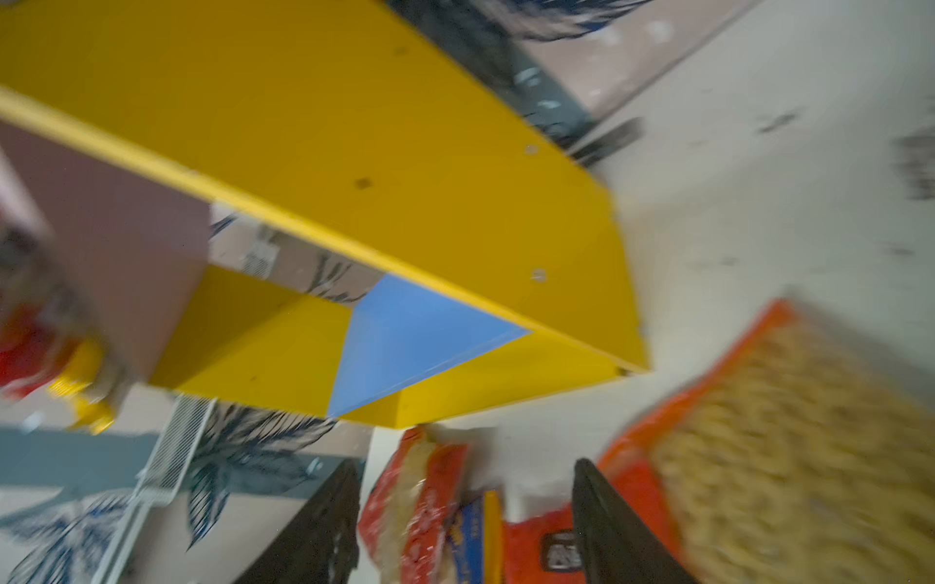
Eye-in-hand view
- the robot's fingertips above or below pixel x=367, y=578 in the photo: above
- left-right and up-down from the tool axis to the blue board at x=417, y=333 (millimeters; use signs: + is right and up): [-57, -121]
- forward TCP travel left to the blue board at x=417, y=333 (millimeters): 249
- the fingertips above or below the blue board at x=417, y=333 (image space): below
